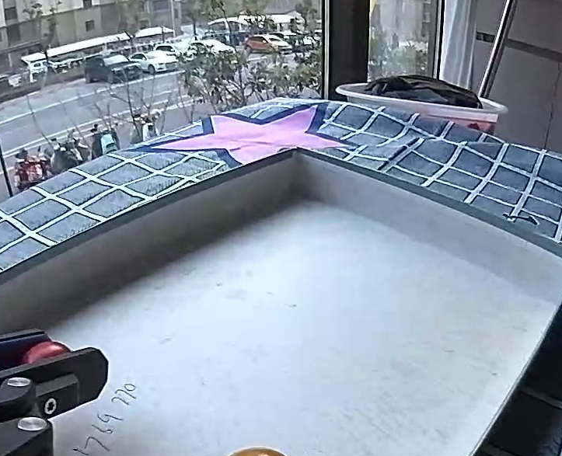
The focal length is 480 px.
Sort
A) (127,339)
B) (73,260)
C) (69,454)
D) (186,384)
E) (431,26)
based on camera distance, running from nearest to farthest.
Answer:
(69,454), (186,384), (127,339), (73,260), (431,26)

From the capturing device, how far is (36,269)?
0.708ft

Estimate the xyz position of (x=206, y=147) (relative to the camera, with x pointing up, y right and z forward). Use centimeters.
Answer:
(8.1, -7.1, 46.1)

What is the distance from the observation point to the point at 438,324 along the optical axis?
220 mm

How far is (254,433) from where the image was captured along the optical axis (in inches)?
6.33

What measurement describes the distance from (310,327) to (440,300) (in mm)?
73

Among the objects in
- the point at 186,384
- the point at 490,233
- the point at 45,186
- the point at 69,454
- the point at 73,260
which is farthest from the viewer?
the point at 45,186

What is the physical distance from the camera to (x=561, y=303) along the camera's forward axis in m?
0.19

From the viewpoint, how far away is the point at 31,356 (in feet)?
0.48

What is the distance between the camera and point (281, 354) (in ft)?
0.65

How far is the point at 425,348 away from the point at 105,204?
0.846 ft

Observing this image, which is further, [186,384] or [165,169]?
[165,169]

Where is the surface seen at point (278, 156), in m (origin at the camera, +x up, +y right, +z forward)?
(0.050, -0.001, 0.333)

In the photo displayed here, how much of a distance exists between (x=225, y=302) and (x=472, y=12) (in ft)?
4.88

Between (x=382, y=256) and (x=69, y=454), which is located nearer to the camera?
(x=69, y=454)

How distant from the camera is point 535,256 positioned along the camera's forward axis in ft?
0.79

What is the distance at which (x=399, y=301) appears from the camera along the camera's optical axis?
23.6 centimetres

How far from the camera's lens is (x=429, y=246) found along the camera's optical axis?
0.29 meters

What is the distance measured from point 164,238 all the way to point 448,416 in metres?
0.18

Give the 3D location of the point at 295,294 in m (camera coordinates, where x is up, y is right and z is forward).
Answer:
(-0.033, 0.007, 0.239)

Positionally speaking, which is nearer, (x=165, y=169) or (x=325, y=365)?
(x=325, y=365)

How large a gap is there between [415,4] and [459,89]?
2.107 feet

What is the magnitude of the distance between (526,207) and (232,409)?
31.0cm
